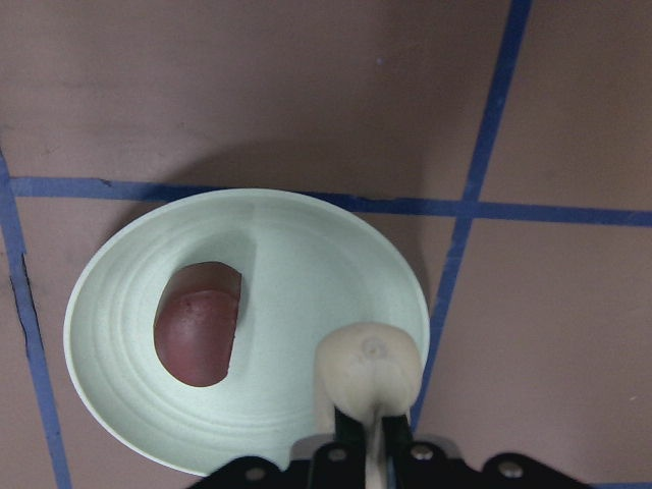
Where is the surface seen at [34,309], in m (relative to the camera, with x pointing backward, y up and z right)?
(-0.266, -0.035, -0.166)

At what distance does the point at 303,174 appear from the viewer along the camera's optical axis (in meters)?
0.244

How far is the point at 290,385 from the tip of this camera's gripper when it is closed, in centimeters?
15.2

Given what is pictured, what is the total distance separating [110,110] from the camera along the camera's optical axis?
0.723 ft

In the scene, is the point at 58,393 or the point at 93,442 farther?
the point at 93,442

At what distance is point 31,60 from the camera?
0.680 ft

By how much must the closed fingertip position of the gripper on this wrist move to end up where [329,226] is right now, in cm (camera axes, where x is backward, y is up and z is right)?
(-8.8, 6.8, -1.2)

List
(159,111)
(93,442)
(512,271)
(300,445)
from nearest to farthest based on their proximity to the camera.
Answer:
(300,445) → (159,111) → (512,271) → (93,442)

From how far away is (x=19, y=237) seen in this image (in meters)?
0.245

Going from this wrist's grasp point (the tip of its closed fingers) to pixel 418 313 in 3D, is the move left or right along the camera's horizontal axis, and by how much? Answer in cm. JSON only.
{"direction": "right", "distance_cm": 3.7}

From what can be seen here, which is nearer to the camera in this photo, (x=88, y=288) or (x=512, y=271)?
(x=88, y=288)

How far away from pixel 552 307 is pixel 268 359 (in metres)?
0.183

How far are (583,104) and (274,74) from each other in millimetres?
156

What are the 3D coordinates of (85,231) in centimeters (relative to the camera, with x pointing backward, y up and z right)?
(-24.7, 0.8, -12.8)

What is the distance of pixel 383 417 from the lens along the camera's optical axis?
135mm

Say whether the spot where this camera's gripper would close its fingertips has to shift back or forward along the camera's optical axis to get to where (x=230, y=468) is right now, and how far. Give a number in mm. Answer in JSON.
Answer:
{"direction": "back", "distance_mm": 52}

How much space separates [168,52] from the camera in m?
0.211

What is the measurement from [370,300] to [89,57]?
0.188m

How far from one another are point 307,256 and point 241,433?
0.449ft

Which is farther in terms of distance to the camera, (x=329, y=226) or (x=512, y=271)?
(x=512, y=271)

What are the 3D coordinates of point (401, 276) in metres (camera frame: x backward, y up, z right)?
(-0.253, -0.016, 0.039)

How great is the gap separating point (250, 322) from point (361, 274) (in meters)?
0.072

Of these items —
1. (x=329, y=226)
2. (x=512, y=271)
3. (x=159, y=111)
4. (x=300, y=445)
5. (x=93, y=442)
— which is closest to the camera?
(x=300, y=445)

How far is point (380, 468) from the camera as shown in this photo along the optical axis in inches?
5.12

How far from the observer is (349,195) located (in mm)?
252

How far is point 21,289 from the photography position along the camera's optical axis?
259mm

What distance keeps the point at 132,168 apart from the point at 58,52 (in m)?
0.058
